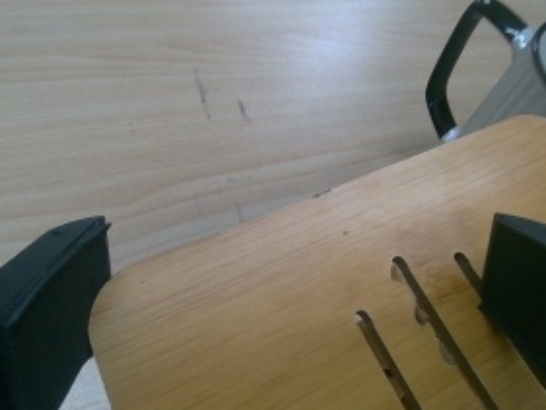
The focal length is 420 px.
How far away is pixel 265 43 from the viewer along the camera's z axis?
0.926 feet

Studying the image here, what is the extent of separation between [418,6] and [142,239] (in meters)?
0.289

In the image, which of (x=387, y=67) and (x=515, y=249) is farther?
(x=387, y=67)

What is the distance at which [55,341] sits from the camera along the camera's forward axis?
0.066m

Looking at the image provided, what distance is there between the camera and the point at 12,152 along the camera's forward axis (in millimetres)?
202

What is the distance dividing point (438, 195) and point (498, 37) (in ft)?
0.978

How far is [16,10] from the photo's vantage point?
258 millimetres

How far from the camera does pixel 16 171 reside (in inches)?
7.74

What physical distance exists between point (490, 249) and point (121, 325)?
74 mm

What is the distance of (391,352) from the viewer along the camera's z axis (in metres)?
0.084

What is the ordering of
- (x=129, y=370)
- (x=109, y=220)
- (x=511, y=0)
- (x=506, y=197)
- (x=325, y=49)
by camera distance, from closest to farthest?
1. (x=129, y=370)
2. (x=506, y=197)
3. (x=109, y=220)
4. (x=325, y=49)
5. (x=511, y=0)

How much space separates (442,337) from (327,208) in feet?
0.117

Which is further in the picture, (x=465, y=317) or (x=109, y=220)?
(x=109, y=220)

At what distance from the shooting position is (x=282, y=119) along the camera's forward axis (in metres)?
0.247

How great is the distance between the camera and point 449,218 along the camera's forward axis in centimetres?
9.9

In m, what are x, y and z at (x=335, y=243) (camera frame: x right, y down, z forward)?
(0.013, 0.008, 0.092)

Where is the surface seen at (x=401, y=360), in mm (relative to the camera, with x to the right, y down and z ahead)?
(25, 31, 84)

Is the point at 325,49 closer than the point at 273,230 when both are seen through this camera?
No

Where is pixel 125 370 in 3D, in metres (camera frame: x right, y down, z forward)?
(-0.027, 0.030, 0.075)

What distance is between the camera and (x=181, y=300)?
0.082 metres

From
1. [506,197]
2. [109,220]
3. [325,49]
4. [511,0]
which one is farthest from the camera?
[511,0]

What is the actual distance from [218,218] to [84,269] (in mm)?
129
